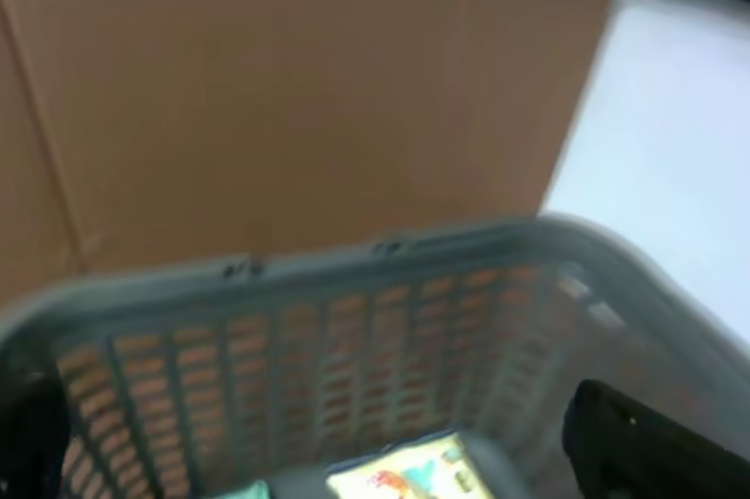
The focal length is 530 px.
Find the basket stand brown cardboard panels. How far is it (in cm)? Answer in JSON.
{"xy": [276, 78], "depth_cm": 47.0}
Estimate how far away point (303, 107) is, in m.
0.497
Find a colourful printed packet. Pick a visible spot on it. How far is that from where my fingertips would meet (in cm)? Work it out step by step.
Where the fingertips would meet: pixel (308, 410), depth ≈ 9.5 cm
Colourful printed packet: pixel (415, 480), depth ≈ 45.8 cm
Ahead = object depth - fingertip depth = 45.8 - 9.5 = 36.3 cm
Right of the fingertips ≈ 9.0 cm
Down from the fingertips ≈ 19.0 cm
Total distance = √(ahead² + right² + down²) = √(36.3² + 9.0² + 19.0²) = 41.9 cm
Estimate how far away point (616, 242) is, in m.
0.373
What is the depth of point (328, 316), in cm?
38.4
